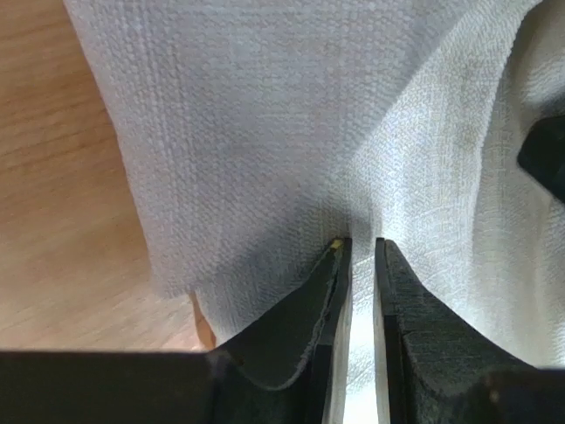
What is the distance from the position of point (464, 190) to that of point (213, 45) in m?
0.081

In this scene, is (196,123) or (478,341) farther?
(196,123)

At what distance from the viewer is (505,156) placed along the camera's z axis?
140 millimetres

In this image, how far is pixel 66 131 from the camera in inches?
3.92

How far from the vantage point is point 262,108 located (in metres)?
0.104

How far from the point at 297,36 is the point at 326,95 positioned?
0.045 ft

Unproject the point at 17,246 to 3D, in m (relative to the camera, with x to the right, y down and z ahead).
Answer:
(-0.046, 0.006, 0.107)

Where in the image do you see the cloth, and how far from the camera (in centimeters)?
(348,82), 10.7 centimeters

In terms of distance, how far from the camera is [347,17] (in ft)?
0.322

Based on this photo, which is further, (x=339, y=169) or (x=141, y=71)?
(x=339, y=169)

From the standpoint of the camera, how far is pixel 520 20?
0.117 metres

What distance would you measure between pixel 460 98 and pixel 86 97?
8.0 cm

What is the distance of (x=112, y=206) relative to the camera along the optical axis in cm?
11.2

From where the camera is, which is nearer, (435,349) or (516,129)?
(435,349)

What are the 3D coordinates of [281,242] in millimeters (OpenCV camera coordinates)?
(0, 7, 128)

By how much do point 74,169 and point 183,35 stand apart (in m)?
0.031

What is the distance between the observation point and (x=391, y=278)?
4.38 inches

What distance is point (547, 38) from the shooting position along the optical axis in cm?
11.4
